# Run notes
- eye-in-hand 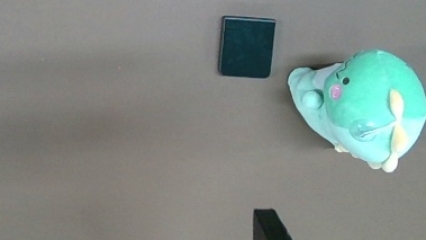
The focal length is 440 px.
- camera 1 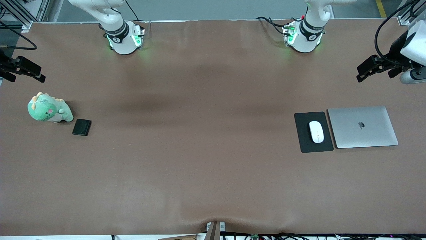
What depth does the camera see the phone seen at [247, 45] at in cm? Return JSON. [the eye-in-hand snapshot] {"value_cm": 60.7}
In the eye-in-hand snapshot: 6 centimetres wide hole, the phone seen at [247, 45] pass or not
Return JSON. {"value": false}
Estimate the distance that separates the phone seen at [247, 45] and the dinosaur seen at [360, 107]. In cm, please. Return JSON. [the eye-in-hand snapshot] {"value_cm": 18.9}
